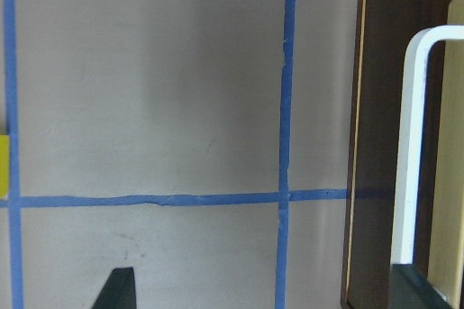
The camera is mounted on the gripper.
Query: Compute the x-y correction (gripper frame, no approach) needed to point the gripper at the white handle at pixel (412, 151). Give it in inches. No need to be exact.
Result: right by 4, up by 1
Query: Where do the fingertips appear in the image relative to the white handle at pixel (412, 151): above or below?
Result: below
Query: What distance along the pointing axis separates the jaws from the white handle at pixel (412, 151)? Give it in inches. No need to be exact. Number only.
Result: 3
